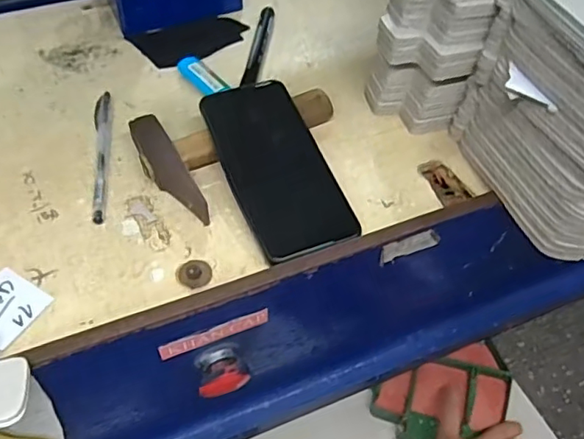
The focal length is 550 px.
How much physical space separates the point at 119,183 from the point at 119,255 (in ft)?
0.239

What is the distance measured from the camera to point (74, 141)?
464mm

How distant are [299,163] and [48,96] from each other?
9.98 inches

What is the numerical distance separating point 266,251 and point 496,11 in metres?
0.243

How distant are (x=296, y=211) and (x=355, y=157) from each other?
94 millimetres

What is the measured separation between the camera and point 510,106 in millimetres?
404

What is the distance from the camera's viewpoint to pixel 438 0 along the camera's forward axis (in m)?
0.422

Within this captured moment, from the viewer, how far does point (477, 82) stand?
44.0 centimetres

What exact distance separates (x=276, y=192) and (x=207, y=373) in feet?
0.470

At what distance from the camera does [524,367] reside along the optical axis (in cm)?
66.8

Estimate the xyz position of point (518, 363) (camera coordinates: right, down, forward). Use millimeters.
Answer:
(271, 172, 669)

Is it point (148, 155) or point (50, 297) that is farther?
point (148, 155)

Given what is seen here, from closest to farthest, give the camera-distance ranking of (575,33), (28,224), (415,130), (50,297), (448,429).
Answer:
(575,33) < (50,297) < (28,224) < (415,130) < (448,429)

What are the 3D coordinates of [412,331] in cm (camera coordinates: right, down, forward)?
(12.3, 11.4, 57.0)

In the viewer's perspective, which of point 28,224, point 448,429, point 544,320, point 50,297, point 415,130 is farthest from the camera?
point 544,320

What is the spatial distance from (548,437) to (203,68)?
52.2cm

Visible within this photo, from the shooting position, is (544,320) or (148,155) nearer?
(148,155)

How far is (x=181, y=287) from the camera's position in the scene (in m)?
0.378

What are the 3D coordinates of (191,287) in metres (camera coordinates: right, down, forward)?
(-0.069, 0.047, 0.379)

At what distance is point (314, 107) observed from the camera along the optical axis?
1.569ft

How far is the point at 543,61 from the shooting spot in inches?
14.41

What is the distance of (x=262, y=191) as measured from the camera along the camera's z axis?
0.409m

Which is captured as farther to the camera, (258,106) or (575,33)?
(258,106)
